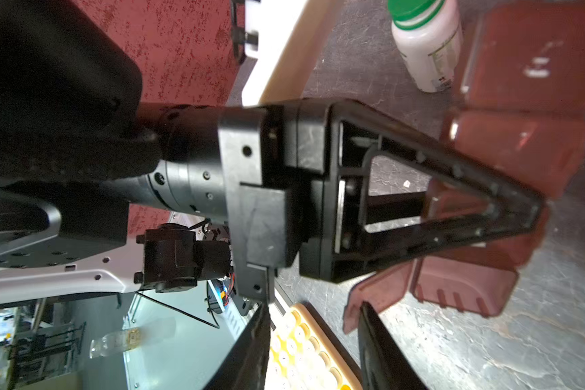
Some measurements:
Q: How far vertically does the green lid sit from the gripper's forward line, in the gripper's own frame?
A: up 4.9 in
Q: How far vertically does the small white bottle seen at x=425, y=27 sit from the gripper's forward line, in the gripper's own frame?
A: up 4.4 in
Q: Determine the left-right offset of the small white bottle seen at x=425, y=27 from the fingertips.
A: right 3.5 in
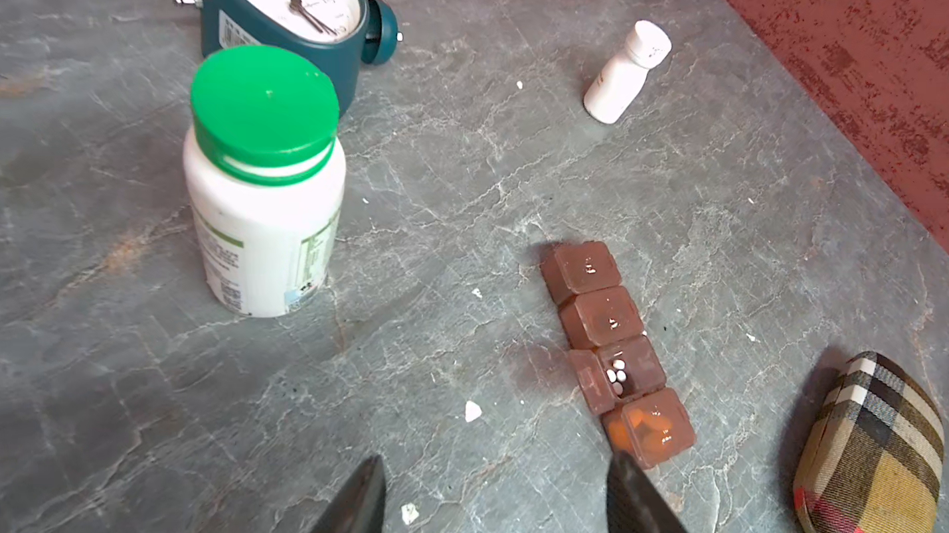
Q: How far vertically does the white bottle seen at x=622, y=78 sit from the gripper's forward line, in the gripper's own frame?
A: up 1.0 in
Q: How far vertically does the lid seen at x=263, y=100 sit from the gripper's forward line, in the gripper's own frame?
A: up 2.3 in
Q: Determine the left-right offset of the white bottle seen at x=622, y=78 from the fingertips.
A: right 4.1 in
